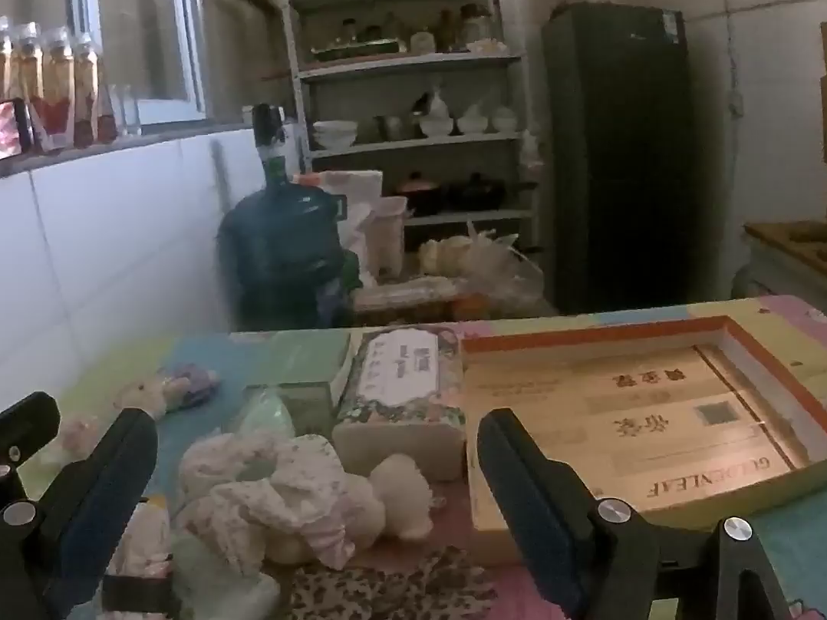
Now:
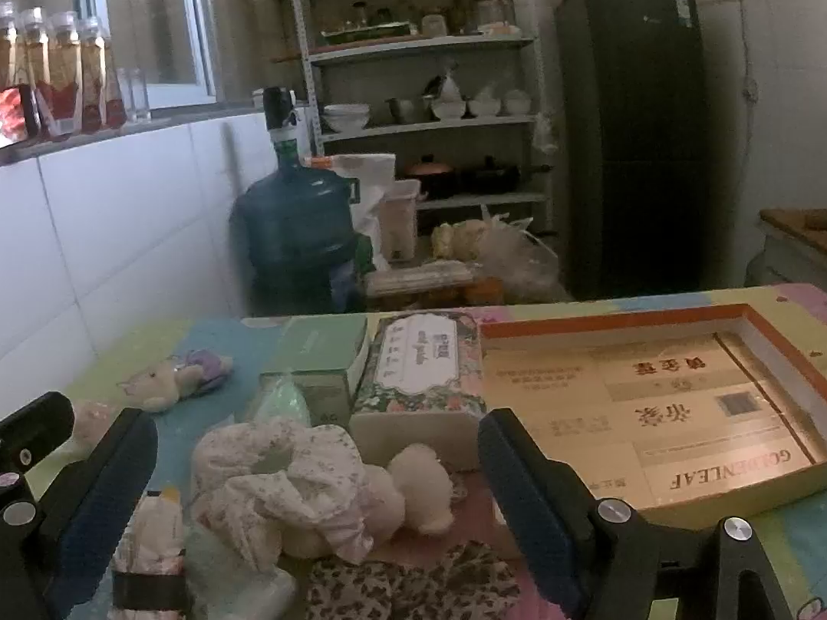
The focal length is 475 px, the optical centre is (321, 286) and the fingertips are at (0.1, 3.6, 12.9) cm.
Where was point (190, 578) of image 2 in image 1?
[176, 582]
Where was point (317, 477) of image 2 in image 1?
[300, 485]
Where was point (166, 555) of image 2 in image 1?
[154, 560]
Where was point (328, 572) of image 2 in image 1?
[310, 577]
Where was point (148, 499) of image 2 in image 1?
[139, 505]
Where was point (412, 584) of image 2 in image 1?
[392, 588]
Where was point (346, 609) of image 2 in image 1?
[328, 612]
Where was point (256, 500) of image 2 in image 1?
[241, 506]
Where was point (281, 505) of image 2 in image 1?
[265, 510]
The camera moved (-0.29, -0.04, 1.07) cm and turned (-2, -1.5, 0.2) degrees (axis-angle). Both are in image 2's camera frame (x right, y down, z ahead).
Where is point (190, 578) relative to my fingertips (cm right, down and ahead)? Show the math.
In image 1: (176, 582)
Lens distortion: too large to triangulate
Depth by eye ≈ 20.9 cm
Right of the camera ≈ -6.9 cm
Down from the camera ≈ 15.4 cm
From the fingertips = (right, down, depth) - fingertips = (-6.9, 15.4, 20.9) - (0.1, 3.6, 12.9) = (-7.0, 11.8, 8.0) cm
If I closed now, would that point be between the fingertips? no
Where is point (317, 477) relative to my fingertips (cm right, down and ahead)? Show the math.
In image 1: (300, 485)
Lens distortion: too large to triangulate
Depth by eye ≈ 20.7 cm
Right of the camera ≈ -0.1 cm
Down from the camera ≈ 8.9 cm
From the fingertips = (right, down, depth) - fingertips = (-0.1, 8.9, 20.7) - (0.1, 3.6, 12.9) = (-0.2, 5.3, 7.8) cm
If I closed now, would that point be between the fingertips? no
